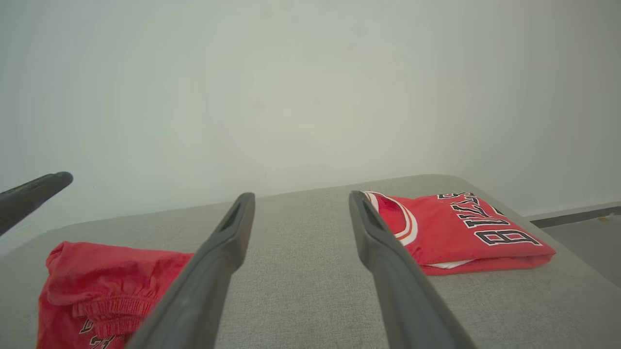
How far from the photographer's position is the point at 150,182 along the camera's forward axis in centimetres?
67.7

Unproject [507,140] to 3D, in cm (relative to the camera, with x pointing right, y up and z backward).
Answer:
(53.2, 14.1, -62.9)

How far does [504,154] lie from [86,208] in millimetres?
1238

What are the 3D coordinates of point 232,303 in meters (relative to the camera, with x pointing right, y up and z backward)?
(-0.094, -0.132, -0.281)

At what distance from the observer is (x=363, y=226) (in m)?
0.092

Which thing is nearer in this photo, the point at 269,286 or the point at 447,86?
the point at 269,286

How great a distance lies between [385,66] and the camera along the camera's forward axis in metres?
0.562

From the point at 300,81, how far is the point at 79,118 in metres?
0.591

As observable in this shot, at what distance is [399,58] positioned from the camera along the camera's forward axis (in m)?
0.555

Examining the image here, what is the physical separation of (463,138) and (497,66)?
180 mm

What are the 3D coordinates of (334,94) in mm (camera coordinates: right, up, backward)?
(57, 243, -587)

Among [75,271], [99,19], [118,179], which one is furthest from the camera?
[118,179]

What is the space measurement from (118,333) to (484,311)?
38.4 centimetres

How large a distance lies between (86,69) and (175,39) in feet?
0.807

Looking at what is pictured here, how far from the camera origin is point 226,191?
691 mm

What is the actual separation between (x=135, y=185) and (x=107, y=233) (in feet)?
0.848

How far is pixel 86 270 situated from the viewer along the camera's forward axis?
0.238m

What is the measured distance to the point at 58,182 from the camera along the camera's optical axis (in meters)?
0.168

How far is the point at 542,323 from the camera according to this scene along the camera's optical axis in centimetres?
21.9

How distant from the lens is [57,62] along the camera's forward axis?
21.62 inches

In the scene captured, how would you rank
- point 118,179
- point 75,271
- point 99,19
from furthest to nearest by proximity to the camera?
point 118,179
point 99,19
point 75,271

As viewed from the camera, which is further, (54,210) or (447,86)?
(54,210)

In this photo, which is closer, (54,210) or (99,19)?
(99,19)
